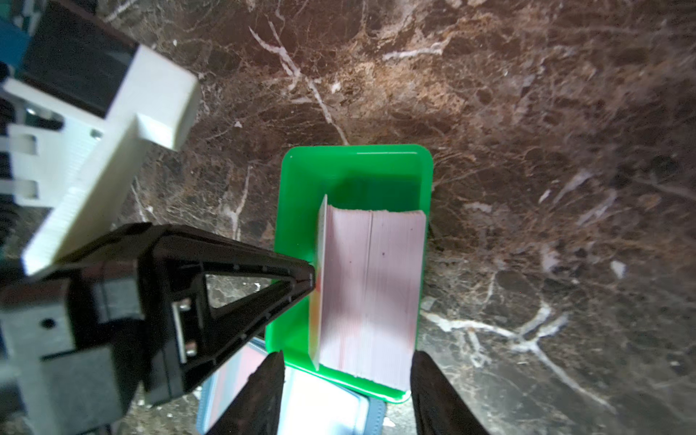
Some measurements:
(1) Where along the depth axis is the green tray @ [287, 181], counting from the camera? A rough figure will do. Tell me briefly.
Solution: Roughly 16 cm from the viewpoint.
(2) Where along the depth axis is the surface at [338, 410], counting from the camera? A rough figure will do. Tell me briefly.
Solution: Roughly 18 cm from the viewpoint.
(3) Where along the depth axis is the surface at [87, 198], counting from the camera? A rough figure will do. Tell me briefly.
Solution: Roughly 9 cm from the viewpoint.
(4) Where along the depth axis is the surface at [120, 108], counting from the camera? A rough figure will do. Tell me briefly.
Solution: Roughly 9 cm from the viewpoint.
